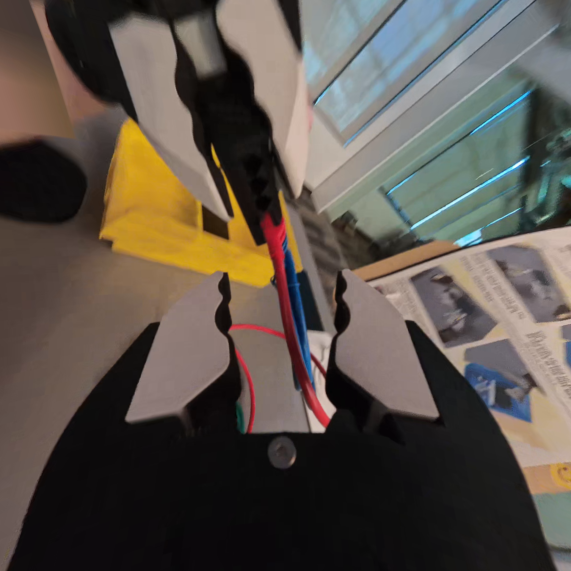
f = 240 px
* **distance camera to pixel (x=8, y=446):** 19 centimetres
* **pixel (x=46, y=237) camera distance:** 27 centimetres
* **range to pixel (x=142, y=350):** 8 centimetres
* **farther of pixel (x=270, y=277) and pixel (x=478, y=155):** Pixel (x=478, y=155)
